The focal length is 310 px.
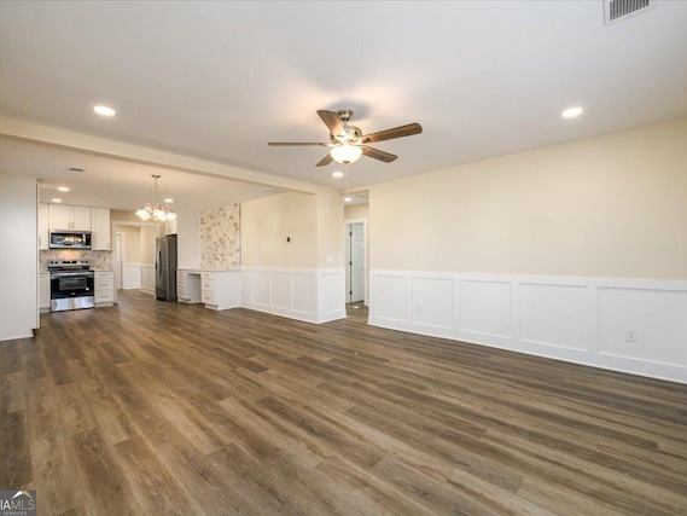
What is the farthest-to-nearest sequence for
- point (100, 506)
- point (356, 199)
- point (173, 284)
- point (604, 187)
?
point (173, 284), point (356, 199), point (604, 187), point (100, 506)

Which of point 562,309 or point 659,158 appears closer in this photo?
point 659,158

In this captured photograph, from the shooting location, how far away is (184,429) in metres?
2.25

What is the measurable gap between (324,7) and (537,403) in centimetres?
322

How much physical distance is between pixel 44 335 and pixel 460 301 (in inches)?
256

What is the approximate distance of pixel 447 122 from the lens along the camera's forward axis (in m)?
2.96

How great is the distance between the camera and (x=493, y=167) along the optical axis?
408cm

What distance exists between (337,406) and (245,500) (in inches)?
42.5

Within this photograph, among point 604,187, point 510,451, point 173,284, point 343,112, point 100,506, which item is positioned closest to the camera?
point 100,506

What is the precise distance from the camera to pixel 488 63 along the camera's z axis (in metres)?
2.05

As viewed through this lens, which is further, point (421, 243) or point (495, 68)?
point (421, 243)

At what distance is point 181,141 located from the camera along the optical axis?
3.39 metres

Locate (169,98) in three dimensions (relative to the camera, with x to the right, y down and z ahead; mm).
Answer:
(-1395, -1281, 2479)

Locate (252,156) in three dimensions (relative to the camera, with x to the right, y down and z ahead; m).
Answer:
(-1.15, -1.29, 3.92)

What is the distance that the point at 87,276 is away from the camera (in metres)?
7.29

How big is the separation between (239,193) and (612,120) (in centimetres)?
580

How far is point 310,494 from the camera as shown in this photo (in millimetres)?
1640

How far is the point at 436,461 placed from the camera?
189cm

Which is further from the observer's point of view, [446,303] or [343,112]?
[446,303]

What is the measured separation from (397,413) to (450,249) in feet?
9.01

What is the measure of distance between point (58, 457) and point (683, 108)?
5491 millimetres

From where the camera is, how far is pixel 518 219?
12.8ft

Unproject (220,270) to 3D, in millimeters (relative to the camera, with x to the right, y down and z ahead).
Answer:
(-2923, 283, 7327)
